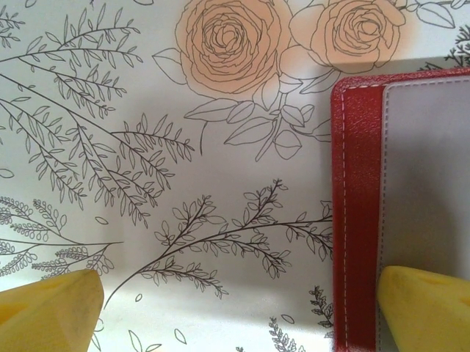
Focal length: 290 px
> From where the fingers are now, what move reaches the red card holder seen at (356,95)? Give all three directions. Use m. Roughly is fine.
right by 0.03 metres; up by 0.06 metres; forward by 0.02 metres
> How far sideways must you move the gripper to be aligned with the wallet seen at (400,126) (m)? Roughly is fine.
right by 0.05 metres
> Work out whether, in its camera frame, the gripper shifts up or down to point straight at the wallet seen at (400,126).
up
